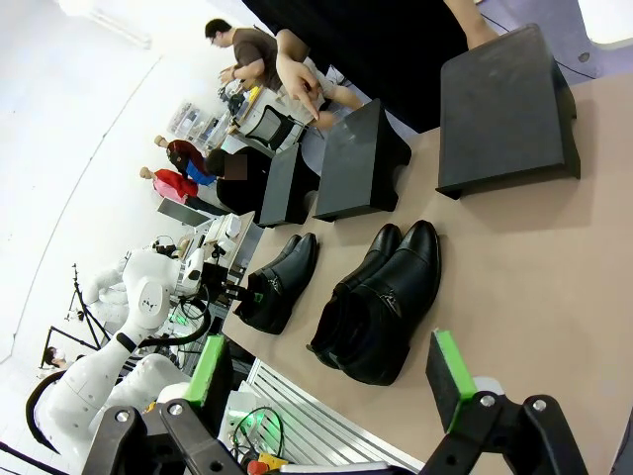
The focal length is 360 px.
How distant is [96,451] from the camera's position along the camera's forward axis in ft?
0.228

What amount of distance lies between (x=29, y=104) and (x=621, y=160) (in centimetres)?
574.8

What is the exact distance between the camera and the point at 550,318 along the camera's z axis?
0.349 metres

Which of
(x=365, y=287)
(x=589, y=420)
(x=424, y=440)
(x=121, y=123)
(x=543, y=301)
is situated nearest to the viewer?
(x=589, y=420)

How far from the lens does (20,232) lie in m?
3.500

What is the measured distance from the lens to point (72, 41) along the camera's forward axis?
12.530 ft

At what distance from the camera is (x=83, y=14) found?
3689 mm

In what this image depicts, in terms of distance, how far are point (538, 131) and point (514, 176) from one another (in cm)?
7.1

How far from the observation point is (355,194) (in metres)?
0.719

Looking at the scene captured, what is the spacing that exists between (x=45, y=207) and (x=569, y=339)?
5.176 metres

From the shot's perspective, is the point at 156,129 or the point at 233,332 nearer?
the point at 233,332

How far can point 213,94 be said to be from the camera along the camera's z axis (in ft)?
17.413

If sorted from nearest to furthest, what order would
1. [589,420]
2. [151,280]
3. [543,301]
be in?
[589,420] → [543,301] → [151,280]

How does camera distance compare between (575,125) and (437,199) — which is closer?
(575,125)

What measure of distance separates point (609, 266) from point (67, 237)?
5.104 metres

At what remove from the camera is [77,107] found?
3989 mm

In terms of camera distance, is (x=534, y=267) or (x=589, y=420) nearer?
(x=589, y=420)

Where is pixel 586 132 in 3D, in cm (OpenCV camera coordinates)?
(38.2, -16.0, 38.9)

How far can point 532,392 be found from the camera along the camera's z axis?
32.4 centimetres

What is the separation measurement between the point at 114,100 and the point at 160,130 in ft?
2.856

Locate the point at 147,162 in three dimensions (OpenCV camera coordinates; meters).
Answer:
(-2.430, -1.173, 4.656)

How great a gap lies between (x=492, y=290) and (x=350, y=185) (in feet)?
1.294

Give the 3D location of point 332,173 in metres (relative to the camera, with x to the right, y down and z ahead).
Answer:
(0.035, -0.164, 0.816)
